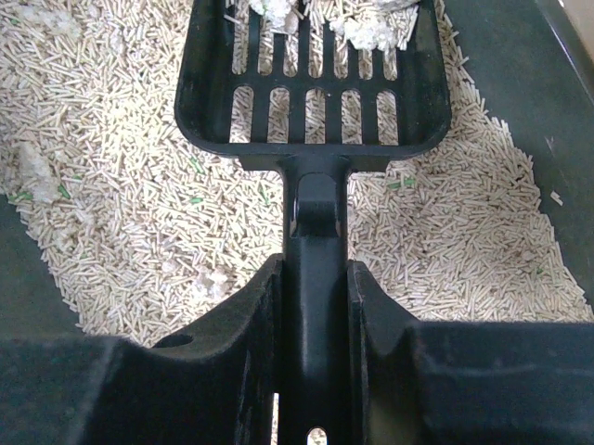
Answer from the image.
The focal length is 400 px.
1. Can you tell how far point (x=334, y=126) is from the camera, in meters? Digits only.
0.168
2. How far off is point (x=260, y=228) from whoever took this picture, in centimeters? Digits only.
19.7
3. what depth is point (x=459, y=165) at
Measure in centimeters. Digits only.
18.6
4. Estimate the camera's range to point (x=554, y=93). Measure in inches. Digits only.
5.5
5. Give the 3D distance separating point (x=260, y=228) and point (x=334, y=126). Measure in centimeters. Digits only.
6.2
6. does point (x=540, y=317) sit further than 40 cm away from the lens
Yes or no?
no
